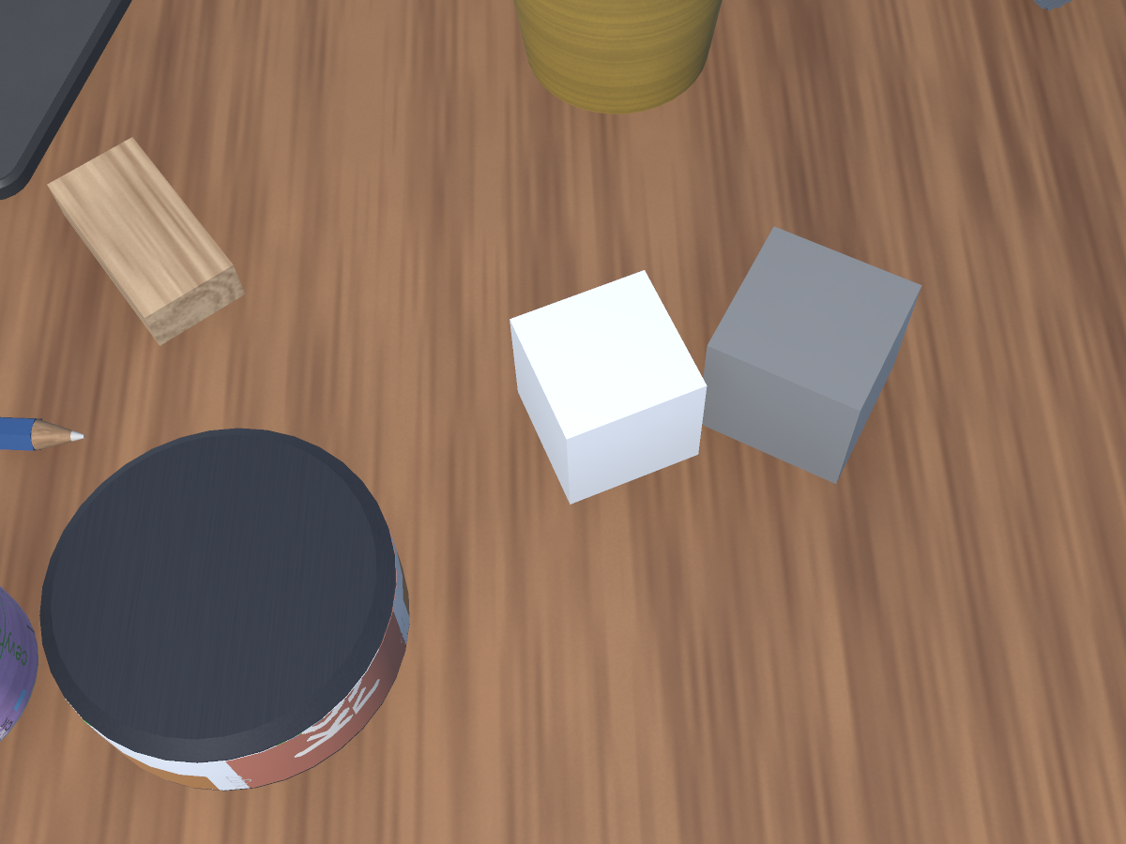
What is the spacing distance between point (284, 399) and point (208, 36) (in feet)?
0.47

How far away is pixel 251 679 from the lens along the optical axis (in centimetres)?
32.1

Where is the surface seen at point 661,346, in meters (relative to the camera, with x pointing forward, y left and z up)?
(0.356, -0.025, 0.019)

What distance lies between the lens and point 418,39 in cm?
45.8

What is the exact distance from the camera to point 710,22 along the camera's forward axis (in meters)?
0.42

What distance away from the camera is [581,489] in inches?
14.69

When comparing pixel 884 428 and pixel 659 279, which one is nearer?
pixel 884 428

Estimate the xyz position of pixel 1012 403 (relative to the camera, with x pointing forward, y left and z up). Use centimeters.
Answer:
(38.9, -12.4, 0.5)

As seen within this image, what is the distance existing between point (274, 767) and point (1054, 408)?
0.746ft

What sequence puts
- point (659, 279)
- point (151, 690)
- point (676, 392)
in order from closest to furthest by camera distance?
point (151, 690) → point (676, 392) → point (659, 279)

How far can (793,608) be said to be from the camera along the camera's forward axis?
0.36m

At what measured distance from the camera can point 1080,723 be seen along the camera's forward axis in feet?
1.14

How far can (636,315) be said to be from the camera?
1.184 feet

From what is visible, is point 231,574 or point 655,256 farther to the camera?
point 655,256

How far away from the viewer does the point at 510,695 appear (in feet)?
1.16

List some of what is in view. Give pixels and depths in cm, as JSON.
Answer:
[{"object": "cube", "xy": [608, 385], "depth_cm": 35.1}]

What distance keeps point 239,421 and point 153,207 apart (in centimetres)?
7.1

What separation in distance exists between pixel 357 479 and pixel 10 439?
10.6 cm
